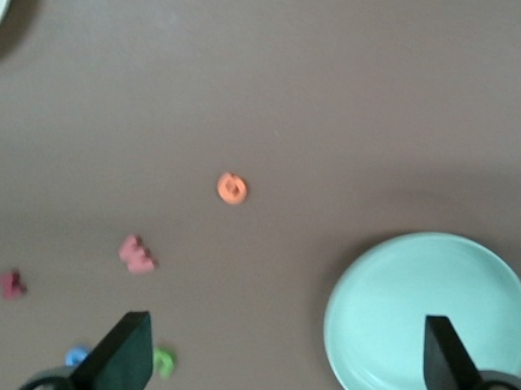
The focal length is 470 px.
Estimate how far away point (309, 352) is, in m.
0.47
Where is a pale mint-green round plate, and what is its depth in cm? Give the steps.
Position in the image: (411, 277)
Edges: (333, 371), (515, 275)
Span in pixels = sqrt((515 - 333)**2 + (371 - 275)**2) = 206 px
Physical span ~ 19.6 cm
Distance from the camera = focal length * physical span / span in pixels = 470 * 19.6 / 206 = 44.7 cm
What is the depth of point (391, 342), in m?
0.47
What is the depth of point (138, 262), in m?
0.45
